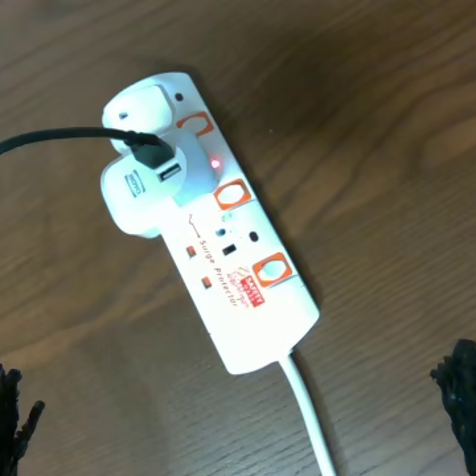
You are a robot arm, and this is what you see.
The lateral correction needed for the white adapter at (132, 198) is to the left.
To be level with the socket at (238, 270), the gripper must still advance sixteen centimetres.
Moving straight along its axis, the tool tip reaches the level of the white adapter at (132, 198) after sixteen centimetres.
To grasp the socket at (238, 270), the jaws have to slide right.
